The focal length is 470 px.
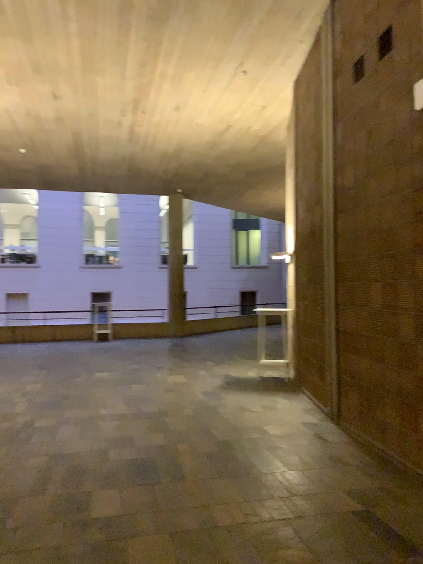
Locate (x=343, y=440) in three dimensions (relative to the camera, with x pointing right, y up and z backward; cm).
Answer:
(129, -159, -453)

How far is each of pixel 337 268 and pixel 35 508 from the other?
344 centimetres

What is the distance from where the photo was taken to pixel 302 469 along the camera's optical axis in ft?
12.6

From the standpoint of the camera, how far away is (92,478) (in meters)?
3.66

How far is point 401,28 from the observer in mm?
3932

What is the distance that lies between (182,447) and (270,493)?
1202 mm

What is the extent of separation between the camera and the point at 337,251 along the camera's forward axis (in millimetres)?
4859

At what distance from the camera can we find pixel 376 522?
297 centimetres

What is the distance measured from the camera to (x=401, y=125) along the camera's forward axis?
4020 mm

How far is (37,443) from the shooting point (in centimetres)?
449

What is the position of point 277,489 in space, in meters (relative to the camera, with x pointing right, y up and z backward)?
(0.49, -1.57, -3.45)

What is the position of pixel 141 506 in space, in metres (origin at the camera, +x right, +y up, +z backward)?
(-0.47, -1.57, -3.20)

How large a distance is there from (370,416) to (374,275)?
4.26 feet

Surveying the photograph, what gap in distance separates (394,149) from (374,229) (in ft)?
2.33

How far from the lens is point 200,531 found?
287 centimetres

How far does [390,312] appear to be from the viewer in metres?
4.11
